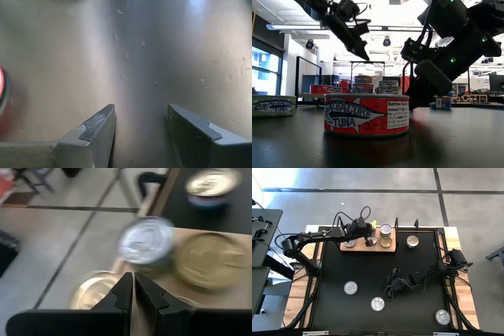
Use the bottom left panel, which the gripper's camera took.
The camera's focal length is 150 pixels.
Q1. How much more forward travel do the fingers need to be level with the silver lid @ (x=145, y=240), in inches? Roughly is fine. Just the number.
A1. 5

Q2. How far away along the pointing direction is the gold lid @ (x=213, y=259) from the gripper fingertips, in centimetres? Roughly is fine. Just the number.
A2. 9

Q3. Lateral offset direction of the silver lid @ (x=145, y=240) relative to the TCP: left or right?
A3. right

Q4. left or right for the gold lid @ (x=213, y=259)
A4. right

